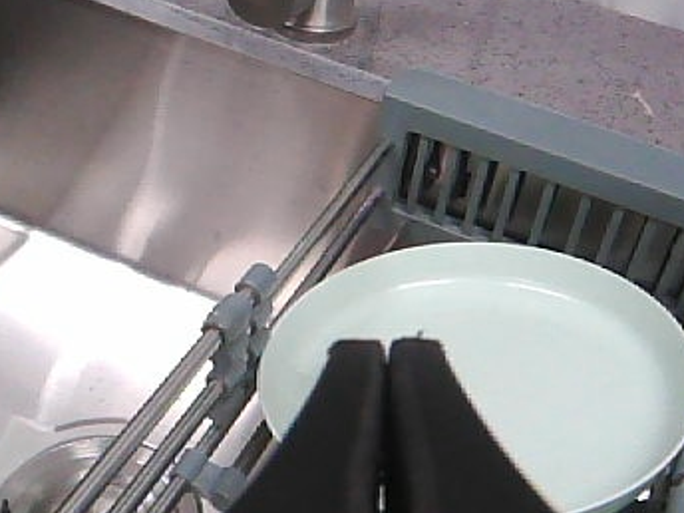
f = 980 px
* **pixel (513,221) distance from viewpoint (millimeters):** 514
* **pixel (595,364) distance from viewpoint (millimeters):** 437
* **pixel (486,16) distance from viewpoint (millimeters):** 578
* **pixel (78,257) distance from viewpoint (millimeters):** 675
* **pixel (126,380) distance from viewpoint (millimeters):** 605
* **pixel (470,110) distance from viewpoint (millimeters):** 499
